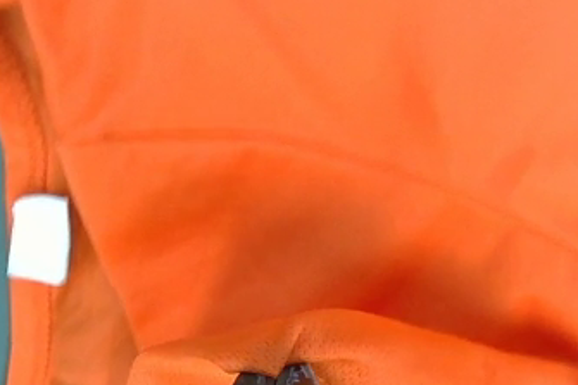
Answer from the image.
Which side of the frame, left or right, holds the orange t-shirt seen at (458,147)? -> Right.
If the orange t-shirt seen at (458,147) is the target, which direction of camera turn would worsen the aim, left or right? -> Left.
